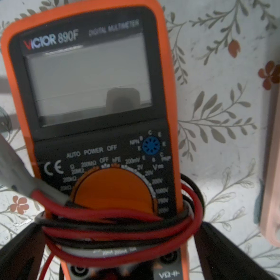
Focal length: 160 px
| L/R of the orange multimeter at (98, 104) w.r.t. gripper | left |
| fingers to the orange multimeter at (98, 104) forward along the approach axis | 0.5 inches |
